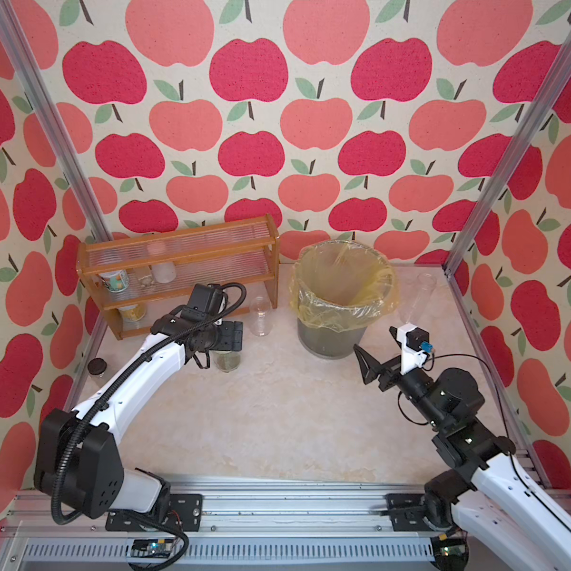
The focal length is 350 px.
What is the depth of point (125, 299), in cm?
95.0
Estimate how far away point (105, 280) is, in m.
0.928
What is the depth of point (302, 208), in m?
1.102
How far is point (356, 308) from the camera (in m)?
0.775
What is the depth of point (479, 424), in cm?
59.2
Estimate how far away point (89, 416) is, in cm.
43.8
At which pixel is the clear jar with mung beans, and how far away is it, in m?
(260, 307), 0.993 m
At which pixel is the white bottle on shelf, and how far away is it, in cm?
(164, 272), 97.1 cm
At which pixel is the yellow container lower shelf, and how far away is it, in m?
(134, 312), 1.023 m
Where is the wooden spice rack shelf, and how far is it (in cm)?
(121, 277), 93.0 cm
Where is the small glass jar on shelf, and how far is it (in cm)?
(148, 284), 96.4 cm
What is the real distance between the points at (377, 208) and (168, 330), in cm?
80.7
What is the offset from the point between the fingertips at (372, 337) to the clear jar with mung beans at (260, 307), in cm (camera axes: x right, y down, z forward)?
-23.9, -5.8, 25.8
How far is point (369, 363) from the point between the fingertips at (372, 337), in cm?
9.2
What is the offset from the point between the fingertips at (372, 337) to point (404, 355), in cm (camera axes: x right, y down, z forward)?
2.7, 2.0, -10.3
